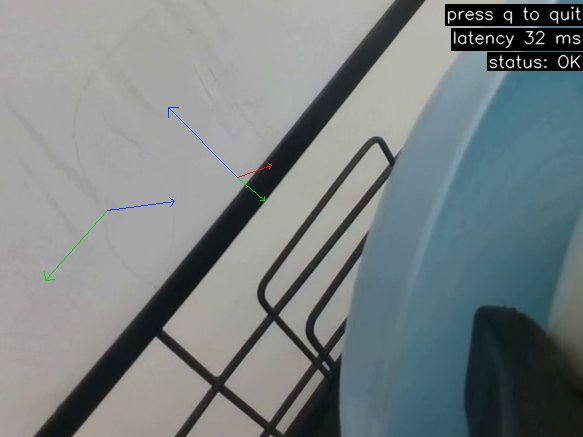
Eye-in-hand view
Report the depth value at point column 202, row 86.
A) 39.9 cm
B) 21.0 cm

A)

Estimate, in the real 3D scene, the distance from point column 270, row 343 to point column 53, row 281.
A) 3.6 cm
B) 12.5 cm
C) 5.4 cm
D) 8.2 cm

B)

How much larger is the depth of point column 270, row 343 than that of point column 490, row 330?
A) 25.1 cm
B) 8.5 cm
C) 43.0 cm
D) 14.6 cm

A)

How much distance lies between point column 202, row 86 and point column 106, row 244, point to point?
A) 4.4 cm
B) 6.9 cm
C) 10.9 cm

C)

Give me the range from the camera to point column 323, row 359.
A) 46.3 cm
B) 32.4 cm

B)

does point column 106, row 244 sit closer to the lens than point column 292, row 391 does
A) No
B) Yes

A)

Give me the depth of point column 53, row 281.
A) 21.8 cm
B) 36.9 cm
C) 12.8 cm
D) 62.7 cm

B)

